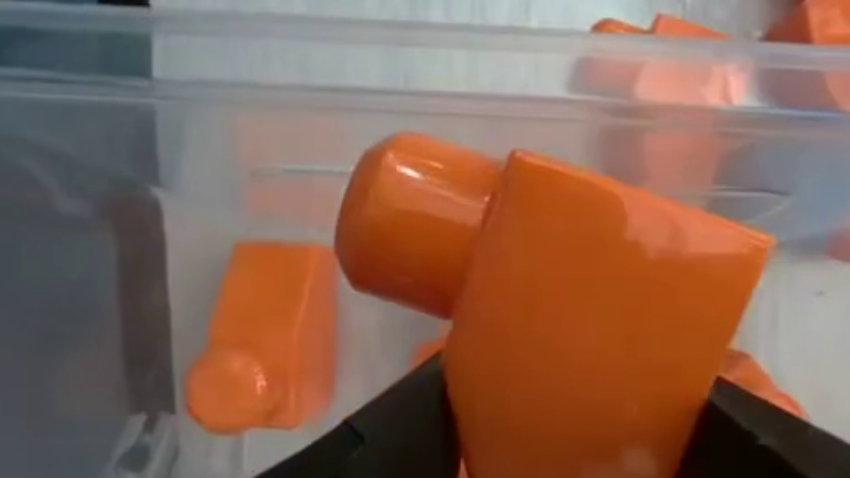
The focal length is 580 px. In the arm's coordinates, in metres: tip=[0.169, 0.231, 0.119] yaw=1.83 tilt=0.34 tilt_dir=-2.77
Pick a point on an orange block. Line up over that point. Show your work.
Orange block: at (591, 334)
Spot straight below the gripper: (564, 374)
Error right in the picture ≈ 0.002 m
Error up in the picture ≈ 0.011 m
Picture right, in the arm's axes = (cos(yaw), sin(yaw)) = (cos(1.83), sin(1.83)) = (-0.256, 0.967)
Picture up, in the arm's axes = (-sin(yaw), cos(yaw)) = (-0.967, -0.256)
Move = error right × picture right + error up × picture up = 0.002 × (-0.256, 0.967) + 0.011 × (-0.967, -0.256) = (-0.011, -0.001) m
Target = tip + move = (0.169, 0.231) + (-0.011, -0.001) = (0.158, 0.230) m
Distance to move = √((-0.011)² + (-0.001)²) = 0.011 m
Lined up already (within 0.02 m)? 0.011 < 0.02, so yes
